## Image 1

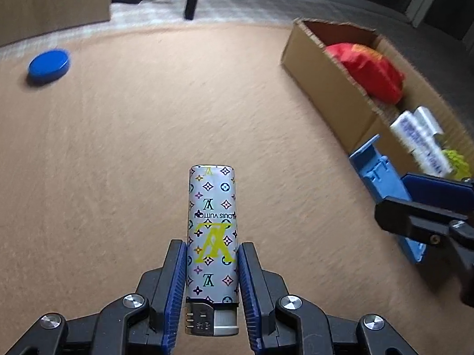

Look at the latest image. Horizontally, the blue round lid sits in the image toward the left.
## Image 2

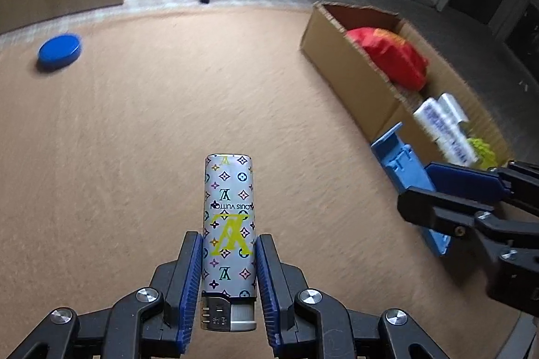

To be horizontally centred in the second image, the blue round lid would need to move right.
